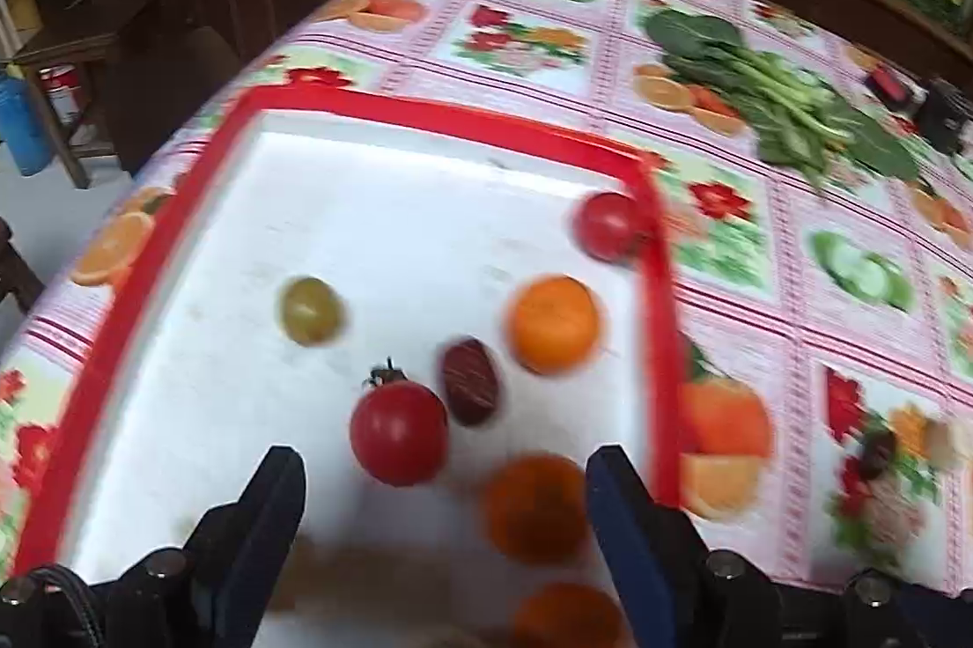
> If the orange seen at 555,321 is to end up where the red tomato seen at 398,429 is now, must it go left or right in the camera view?
A. left B. right
A.
> If crop_x is updated from the orange seen at 555,321's center x to the red tomato seen at 398,429's center x, does the crop move toward the left or right?
A. left B. right
A.
